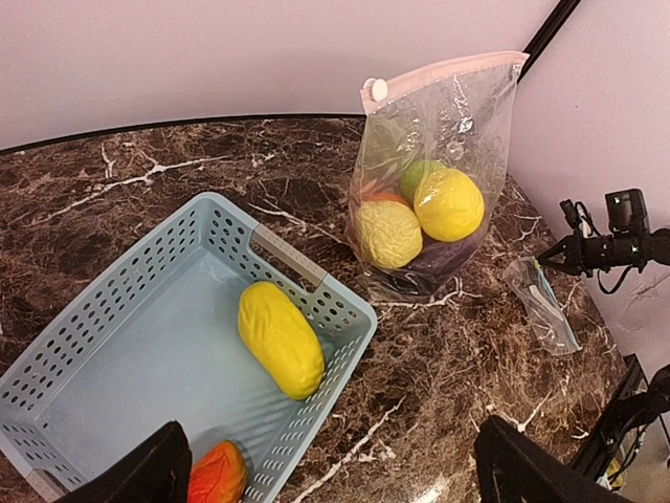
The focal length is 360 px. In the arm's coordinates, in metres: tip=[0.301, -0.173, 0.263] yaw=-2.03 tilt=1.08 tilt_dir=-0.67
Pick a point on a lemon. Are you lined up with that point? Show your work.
Lemon: at (447, 198)
Spot straight below the gripper: (239, 461)
Gap right in the picture ~ 0.162 m
Gap up in the picture ~ 0.236 m
Picture right, in the arm's axes = (cos(yaw), sin(yaw)) = (cos(-2.03), sin(-2.03)) = (-0.443, -0.896)
Picture up, in the arm's axes = (-sin(yaw), cos(yaw)) = (0.896, -0.443)
Move = gap right * picture right + gap up * picture up = 0.162 * (-0.443, -0.896) + 0.236 * (0.896, -0.443) = (0.140, -0.250) m
Goal = tip + move = (0.301, -0.173) + (0.140, -0.250) = (0.441, -0.423) m
Distance to move = sqrt(0.140**2 + (-0.250)**2) = 0.287 m
Lined up (within 0.02 m)? 0.287 >= 0.02, so no
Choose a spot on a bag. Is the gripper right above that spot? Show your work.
Bag: at (450, 154)
Spot straight below the gripper: (239, 461)
Gap right in the picture ~ 0.146 m
Gap up in the picture ~ 0.256 m
Picture right, in the arm's axes = (cos(yaw), sin(yaw)) = (cos(-2.03), sin(-2.03)) = (-0.443, -0.896)
Picture up, in the arm's axes = (-sin(yaw), cos(yaw)) = (0.896, -0.443)
Move = gap right * picture right + gap up * picture up = 0.146 * (-0.443, -0.896) + 0.256 * (0.896, -0.443) = (0.165, -0.244) m
Goal = tip + move = (0.301, -0.173) + (0.165, -0.244) = (0.466, -0.417) m
Distance to move = sqrt(0.165**2 + (-0.244)**2) = 0.295 m
Lined up (within 0.02 m)? 0.295 >= 0.02, so no
